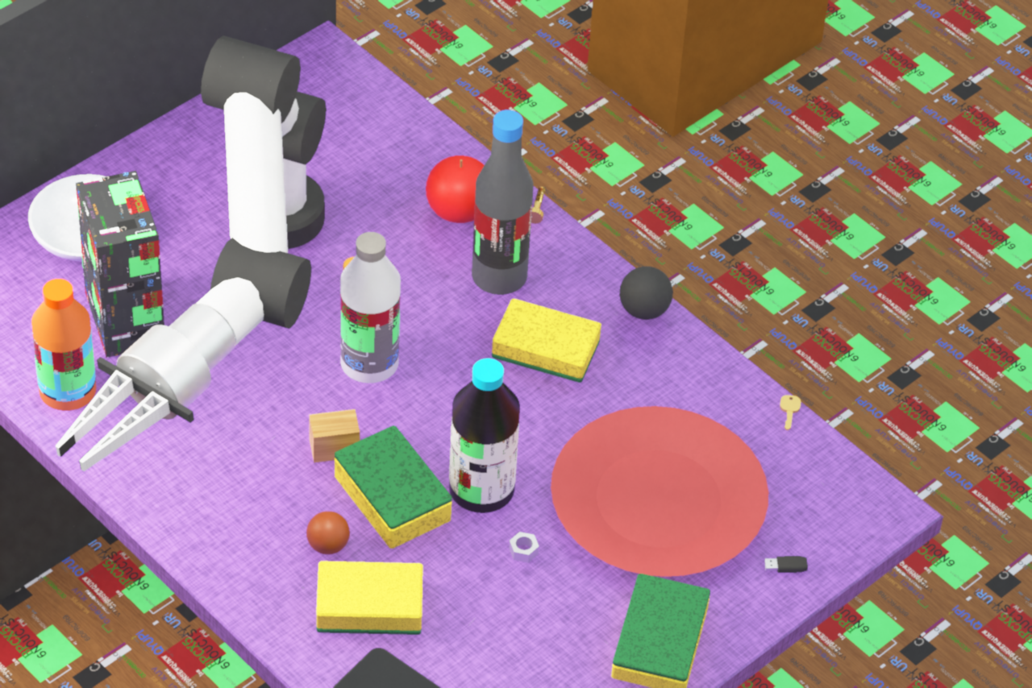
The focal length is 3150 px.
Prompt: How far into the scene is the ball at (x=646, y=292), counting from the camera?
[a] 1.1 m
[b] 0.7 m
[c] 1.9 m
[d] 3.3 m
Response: [d]

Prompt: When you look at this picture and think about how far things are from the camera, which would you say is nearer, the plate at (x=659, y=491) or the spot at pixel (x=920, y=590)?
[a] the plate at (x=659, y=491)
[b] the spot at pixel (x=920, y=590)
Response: [a]

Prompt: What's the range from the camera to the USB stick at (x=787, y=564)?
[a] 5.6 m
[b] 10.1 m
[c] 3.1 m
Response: [c]

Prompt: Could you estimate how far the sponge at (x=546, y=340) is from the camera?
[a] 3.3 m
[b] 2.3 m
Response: [a]

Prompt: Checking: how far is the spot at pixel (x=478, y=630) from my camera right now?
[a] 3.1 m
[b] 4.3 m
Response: [a]

